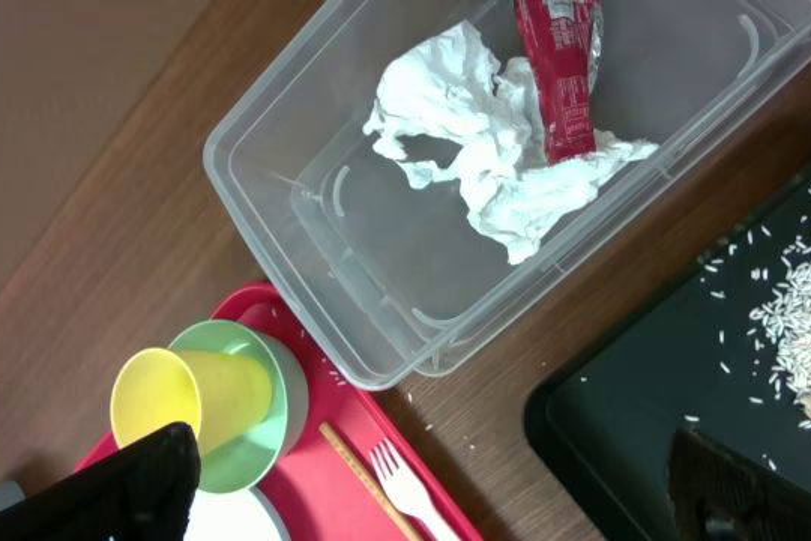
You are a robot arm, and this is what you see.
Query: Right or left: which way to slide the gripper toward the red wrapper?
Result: right
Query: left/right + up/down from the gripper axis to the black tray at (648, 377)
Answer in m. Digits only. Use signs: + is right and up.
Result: 0.13, -0.11
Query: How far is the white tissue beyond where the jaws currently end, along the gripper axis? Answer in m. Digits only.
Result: 0.23
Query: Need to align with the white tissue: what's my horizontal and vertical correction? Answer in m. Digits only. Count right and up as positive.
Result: 0.00, 0.04
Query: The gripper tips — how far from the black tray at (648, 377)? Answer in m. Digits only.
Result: 0.24
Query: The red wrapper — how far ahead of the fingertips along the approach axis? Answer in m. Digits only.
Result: 0.26
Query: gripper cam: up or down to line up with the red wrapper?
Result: up
